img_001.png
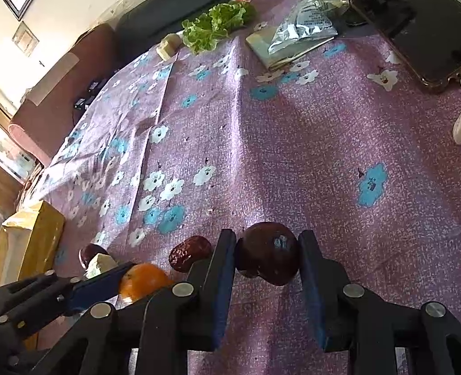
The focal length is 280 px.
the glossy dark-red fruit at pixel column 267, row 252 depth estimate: 10.6 cm
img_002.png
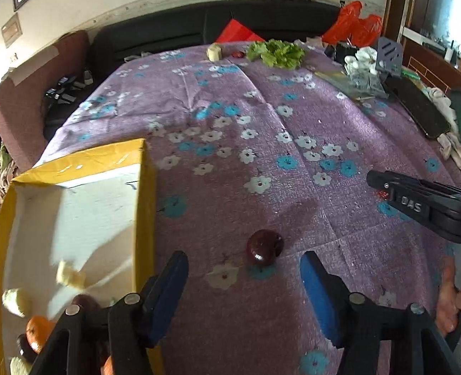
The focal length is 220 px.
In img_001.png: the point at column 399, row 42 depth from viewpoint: 16.6 cm
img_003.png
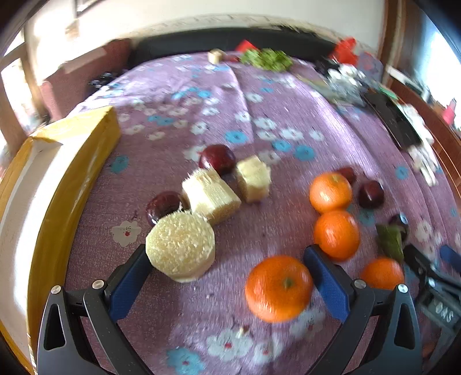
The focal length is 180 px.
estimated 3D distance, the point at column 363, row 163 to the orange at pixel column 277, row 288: 16.9 cm
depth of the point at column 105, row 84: 87.6 cm
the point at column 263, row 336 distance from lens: 7.9 cm
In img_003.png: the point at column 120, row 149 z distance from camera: 17.5 cm
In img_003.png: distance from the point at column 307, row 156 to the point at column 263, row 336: 16.1 cm
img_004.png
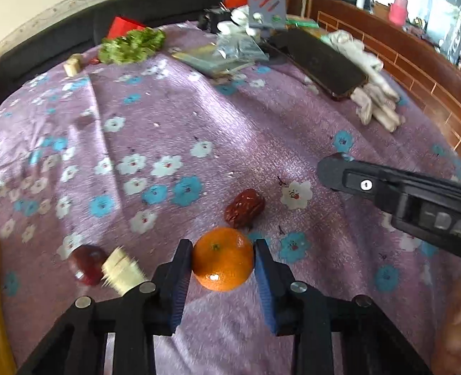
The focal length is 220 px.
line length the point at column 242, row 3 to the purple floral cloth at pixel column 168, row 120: 99.6 cm
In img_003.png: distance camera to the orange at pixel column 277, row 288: 7.4 cm
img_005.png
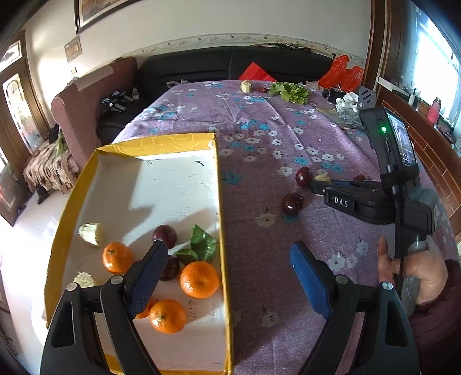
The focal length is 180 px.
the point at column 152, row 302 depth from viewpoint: 14.3 cm
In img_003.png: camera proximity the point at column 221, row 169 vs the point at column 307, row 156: The point at column 221, row 169
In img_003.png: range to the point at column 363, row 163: 15.5 cm
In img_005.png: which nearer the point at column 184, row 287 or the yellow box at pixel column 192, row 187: The point at column 184, row 287
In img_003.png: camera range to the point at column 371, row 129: 20.3 cm
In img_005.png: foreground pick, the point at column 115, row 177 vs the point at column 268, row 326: The point at column 268, row 326
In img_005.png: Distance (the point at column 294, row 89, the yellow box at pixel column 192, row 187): 45.5 cm
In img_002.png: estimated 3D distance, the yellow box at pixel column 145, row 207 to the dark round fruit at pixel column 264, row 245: 10.4 cm
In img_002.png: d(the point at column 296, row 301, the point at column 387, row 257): 9.9 cm
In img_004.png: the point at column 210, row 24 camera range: 36.8 cm
